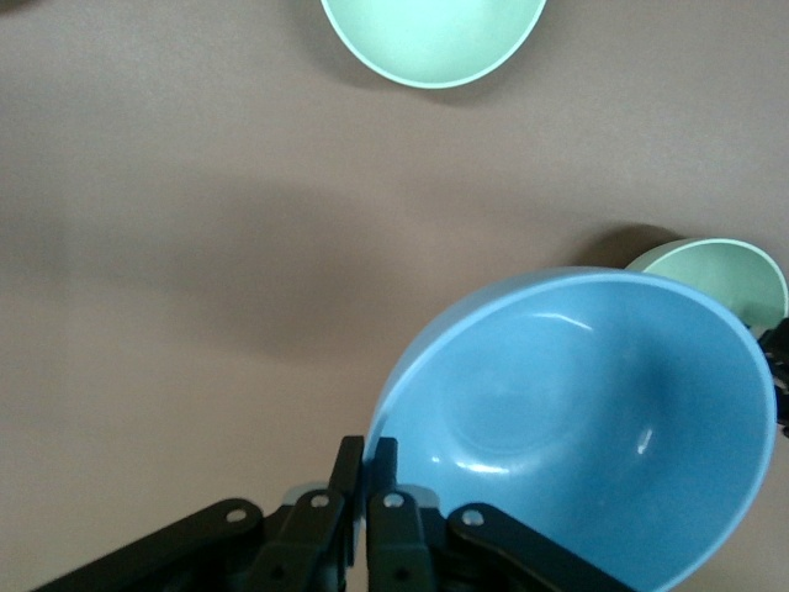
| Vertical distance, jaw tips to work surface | 23.0 cm. |
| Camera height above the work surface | 36.4 cm. |
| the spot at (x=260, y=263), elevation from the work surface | 0.0 cm. |
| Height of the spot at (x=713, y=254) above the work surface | 2.2 cm. |
